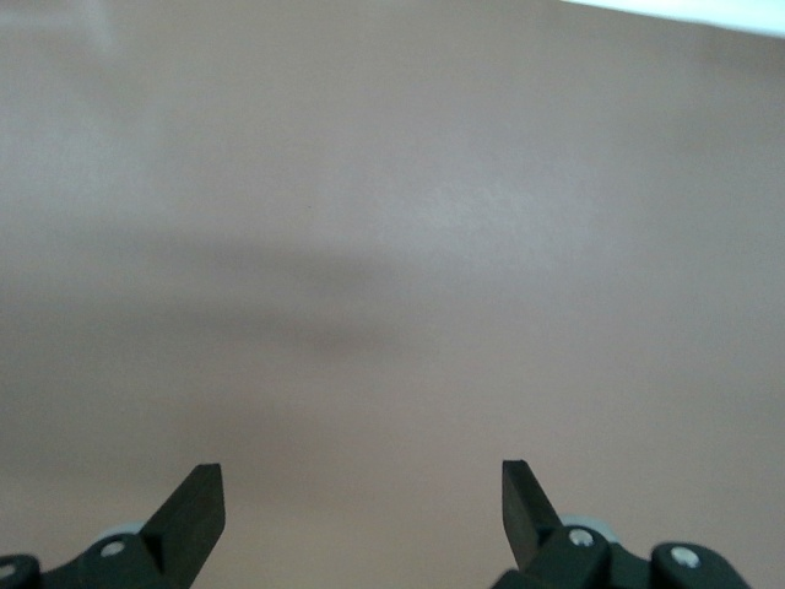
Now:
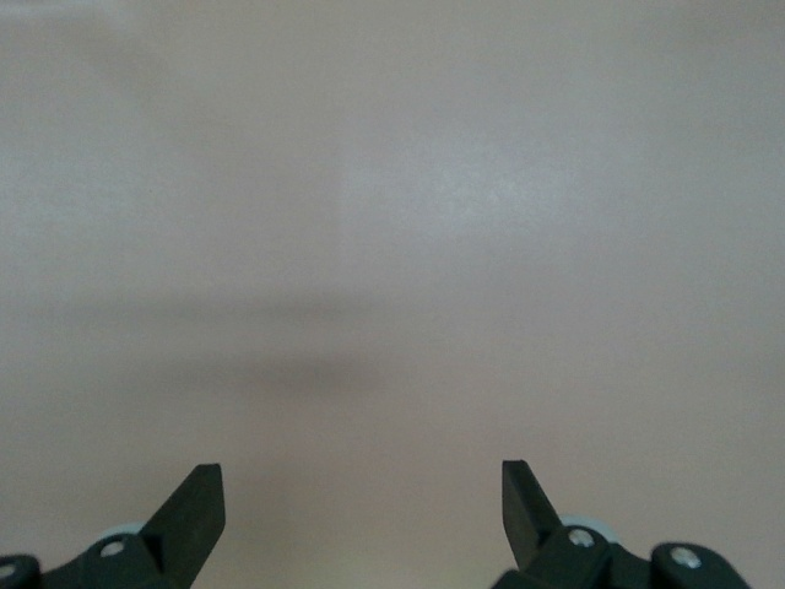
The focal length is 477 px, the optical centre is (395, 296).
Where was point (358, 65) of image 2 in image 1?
[344, 121]
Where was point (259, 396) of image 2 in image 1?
[200, 442]
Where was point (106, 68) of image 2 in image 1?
[83, 87]
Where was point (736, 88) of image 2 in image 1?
[728, 199]
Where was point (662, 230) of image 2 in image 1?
[634, 331]
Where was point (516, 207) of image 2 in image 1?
[488, 288]
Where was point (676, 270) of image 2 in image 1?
[642, 374]
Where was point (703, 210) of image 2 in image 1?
[678, 317]
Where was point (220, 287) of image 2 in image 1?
[173, 327]
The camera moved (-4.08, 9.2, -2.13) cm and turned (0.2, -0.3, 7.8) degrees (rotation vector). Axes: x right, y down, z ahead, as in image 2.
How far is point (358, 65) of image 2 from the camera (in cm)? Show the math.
Same point in image 1: (344, 121)
Lens distortion: small
Without the rotation = (344, 121) rotated by (-0.2, 0.3, -7.8) degrees = (323, 131)
Parallax in y = 131 - 65 = 66 px
Pixels from centre = 131 - 296 = -165 px
Depth = (focal length * move down - pixels from centre * move ahead) / parallax = (477 * 9.2 - (-165) * (-2.13)) / 66 = (4388.4 - 351.45) / 66 = 4036.95 / 66 = 61.2 cm
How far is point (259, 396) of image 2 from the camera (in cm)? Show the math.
Same point in image 1: (200, 442)
Lens distortion: small
Without the rotation = (200, 442) rotated by (-0.2, 0.3, -7.8) degrees = (224, 468)
Parallax in y = 468 - 396 = 72 px
Pixels from centre = 468 - 296 = 172 px
Depth = (focal length * move down - pixels from centre * move ahead) / parallax = (477 * 9.2 - 172 * (-2.13)) / 72 = (4388.4 - (-366.36)) / 72 = 4754.76 / 72 = 66.0 cm
